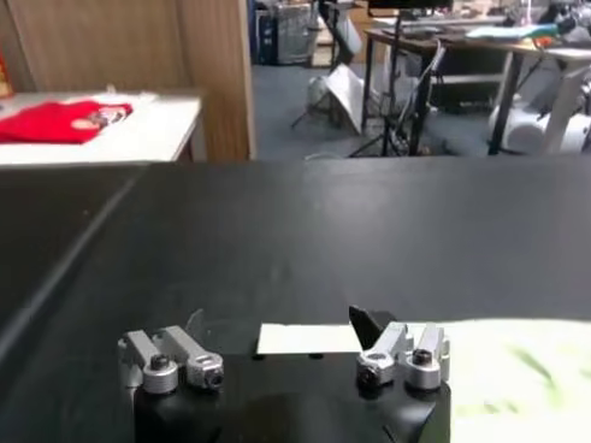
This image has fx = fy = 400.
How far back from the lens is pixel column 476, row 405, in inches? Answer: 9.7 inches, roughly.
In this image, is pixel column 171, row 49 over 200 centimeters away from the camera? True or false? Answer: false
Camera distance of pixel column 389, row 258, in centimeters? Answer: Estimated at 39.4 centimeters.
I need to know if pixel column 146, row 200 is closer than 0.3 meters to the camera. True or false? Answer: false
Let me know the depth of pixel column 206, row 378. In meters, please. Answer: I'd estimate 0.149 meters.
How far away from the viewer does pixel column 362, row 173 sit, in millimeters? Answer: Maybe 564 millimeters.
